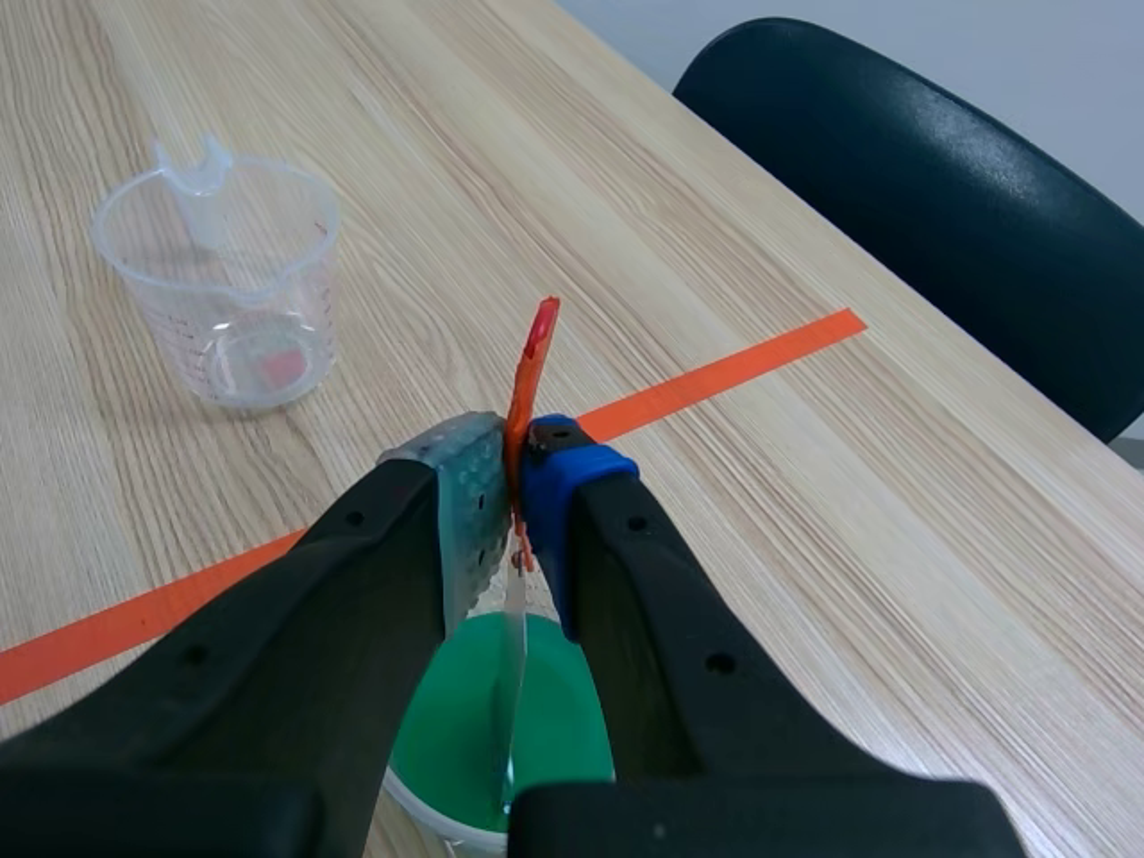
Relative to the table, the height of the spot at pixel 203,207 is 65 mm.
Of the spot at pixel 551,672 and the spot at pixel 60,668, the spot at pixel 60,668 is lower.
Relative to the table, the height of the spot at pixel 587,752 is 21 mm.
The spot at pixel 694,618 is 209 mm above the table.
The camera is 274 mm above the table.
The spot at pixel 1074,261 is 48 mm above the table.
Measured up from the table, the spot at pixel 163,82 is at 0 mm.
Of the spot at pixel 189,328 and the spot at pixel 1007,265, the spot at pixel 189,328 is higher.
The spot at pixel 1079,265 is 47 mm above the table.
